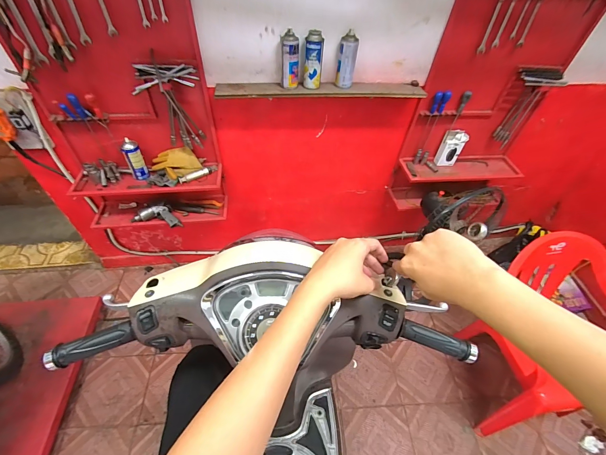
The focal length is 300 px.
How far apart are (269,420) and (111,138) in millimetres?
1241

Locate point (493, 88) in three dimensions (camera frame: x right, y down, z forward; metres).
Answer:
(0.788, -0.573, 1.226)

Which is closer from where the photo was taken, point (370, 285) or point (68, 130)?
point (370, 285)

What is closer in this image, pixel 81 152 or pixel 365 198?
pixel 81 152

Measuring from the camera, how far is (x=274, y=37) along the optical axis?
100.2cm

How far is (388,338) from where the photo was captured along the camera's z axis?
46.0 cm

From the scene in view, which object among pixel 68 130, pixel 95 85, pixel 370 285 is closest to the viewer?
pixel 370 285

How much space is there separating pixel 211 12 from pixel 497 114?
123.0cm

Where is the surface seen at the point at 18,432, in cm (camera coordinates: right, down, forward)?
(-110.5, 79.6, 115.2)

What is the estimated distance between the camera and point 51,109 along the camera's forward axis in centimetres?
105.7

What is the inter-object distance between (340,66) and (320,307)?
971mm

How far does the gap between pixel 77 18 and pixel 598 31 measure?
71.30 inches

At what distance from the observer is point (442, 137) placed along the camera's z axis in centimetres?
138.7

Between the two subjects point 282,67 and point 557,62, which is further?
point 557,62

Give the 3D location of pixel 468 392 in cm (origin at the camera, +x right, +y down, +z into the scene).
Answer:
(80.3, 80.3, 144.2)

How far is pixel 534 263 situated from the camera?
3.770ft

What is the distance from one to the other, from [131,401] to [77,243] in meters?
1.008

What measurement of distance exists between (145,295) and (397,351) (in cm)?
143.3

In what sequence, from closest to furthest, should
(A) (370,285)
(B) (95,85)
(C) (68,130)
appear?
1. (A) (370,285)
2. (B) (95,85)
3. (C) (68,130)

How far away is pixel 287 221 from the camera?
166.7 cm

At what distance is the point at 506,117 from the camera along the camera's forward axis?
4.379 feet

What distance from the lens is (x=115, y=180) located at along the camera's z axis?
3.964 feet

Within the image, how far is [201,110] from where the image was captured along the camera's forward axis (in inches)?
45.07
